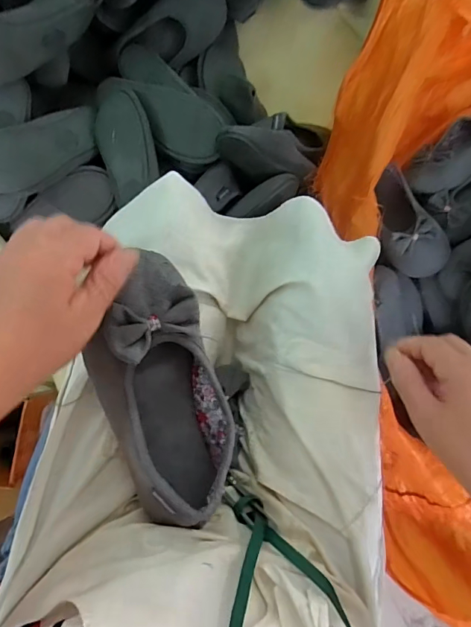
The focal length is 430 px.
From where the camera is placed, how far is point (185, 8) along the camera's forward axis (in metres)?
0.75

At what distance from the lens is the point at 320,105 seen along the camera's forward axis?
2.958 feet

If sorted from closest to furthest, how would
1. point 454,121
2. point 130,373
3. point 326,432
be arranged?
point 130,373 → point 326,432 → point 454,121

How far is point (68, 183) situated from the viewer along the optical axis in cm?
74.6

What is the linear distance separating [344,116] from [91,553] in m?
0.77

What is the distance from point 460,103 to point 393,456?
0.71 metres

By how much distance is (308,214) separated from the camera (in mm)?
453

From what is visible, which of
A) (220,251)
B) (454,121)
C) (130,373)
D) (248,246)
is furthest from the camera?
(454,121)

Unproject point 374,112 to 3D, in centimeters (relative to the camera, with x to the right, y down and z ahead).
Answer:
(24.0, -34.8, 74.2)

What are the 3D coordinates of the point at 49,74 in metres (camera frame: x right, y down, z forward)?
(-0.319, -0.409, 0.737)

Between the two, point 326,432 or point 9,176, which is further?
point 9,176

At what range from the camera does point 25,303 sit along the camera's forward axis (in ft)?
0.84

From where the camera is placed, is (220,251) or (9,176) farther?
(9,176)

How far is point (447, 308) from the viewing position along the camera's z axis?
0.75 meters

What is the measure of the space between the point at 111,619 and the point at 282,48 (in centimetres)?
105.4

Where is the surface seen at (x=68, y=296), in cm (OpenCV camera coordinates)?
(-10.6, -1.1, 27.2)

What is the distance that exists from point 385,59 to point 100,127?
515 mm

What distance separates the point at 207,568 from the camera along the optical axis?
0.928 feet

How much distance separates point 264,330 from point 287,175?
15.88 inches

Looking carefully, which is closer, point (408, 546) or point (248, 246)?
point (248, 246)

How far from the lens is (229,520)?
377mm

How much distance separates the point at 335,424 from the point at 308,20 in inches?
35.68

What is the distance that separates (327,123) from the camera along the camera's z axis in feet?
2.91
